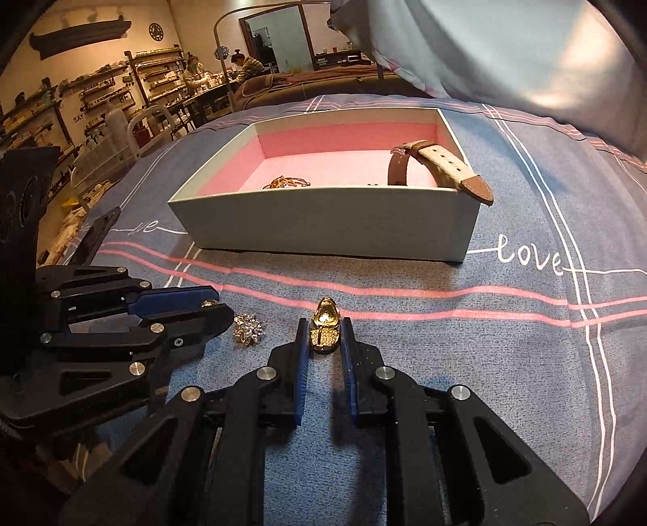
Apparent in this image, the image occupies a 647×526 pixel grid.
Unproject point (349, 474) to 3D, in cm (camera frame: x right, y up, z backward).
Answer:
(1.1, -8.4, -7.1)

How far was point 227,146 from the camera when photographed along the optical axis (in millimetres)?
206

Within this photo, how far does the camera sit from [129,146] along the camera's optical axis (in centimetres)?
59.9

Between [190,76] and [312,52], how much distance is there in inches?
91.18

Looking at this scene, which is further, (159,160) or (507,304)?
(159,160)

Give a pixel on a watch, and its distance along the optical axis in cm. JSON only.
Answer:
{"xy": [445, 166], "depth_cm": 10.1}

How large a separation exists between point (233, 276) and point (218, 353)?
5.5cm

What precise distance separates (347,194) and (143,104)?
426.3cm

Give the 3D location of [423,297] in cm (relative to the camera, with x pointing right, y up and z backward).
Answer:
(5.3, -1.9, -12.3)

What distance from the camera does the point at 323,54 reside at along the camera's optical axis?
343.9 centimetres

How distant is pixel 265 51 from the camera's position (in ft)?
11.416

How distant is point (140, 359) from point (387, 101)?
43.9 cm

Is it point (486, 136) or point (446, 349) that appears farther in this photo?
point (486, 136)

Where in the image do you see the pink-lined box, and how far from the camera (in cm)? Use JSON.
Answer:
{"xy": [324, 219], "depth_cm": 13.3}

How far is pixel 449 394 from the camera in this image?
0.212ft

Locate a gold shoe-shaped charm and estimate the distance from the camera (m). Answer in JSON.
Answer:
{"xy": [324, 328], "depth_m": 0.119}

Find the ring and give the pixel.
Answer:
[208,304]

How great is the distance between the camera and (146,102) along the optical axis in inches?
97.31

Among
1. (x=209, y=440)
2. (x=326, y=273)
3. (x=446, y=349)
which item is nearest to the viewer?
(x=209, y=440)

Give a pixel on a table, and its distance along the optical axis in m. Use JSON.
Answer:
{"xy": [215, 92], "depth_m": 2.113}

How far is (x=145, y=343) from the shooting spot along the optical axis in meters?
0.082

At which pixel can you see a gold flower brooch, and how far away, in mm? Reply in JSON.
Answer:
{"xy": [249, 329], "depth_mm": 128}

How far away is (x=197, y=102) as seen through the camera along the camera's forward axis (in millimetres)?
2137
